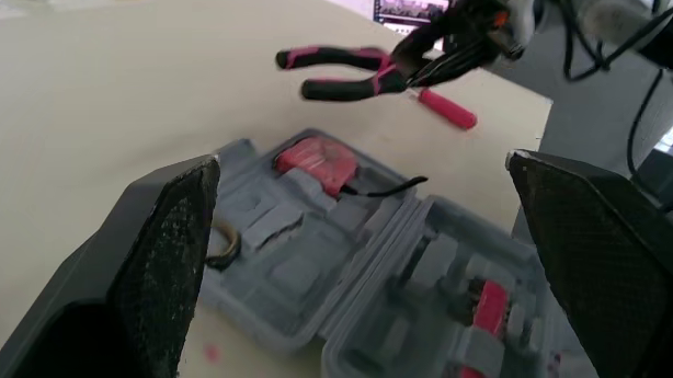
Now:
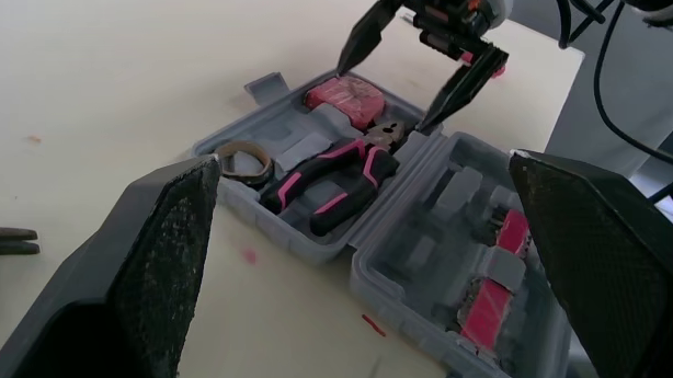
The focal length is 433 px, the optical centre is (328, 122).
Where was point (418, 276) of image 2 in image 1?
[393, 366]
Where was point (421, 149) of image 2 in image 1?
[395, 216]
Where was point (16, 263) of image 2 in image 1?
out of view
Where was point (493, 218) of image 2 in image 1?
[470, 291]
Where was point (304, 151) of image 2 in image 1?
[272, 224]
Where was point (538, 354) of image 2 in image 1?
out of view
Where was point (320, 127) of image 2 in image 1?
[290, 195]
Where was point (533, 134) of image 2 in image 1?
[506, 190]
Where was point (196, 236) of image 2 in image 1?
on the gripper
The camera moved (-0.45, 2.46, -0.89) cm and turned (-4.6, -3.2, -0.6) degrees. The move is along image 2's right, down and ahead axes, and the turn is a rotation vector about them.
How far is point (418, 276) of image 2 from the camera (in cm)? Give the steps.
Match in image 1: (393, 366)
Lens distortion: small
With the camera's turn undone = (393, 366) rotated by (4.6, 3.2, 0.6) degrees = (412, 325)
Parallax in y = 325 − 276 = 49 px
Pixels from centre = 325 − 122 = 203 px
Depth = (focal length × move down − pixels from centre × move ahead) ÷ parallax = (433 × 2.46 − 203 × (-0.89)) ÷ 49 = (1065.18 − (-180.67)) ÷ 49 = 1245.85 ÷ 49 = 25.4 cm
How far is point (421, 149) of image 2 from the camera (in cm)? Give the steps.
Match in image 1: (395, 216)
Lens distortion: small
With the camera's turn undone = (395, 216) rotated by (4.6, 3.2, 0.6) degrees = (418, 182)
Parallax in y = 182 − 149 = 33 px
Pixels from centre = 182 − 122 = 60 px
Depth = (focal length × move down − pixels from centre × move ahead) ÷ parallax = (433 × 2.46 − 60 × (-0.89)) ÷ 33 = (1065.18 − (-53.4)) ÷ 33 = 1118.58 ÷ 33 = 33.9 cm
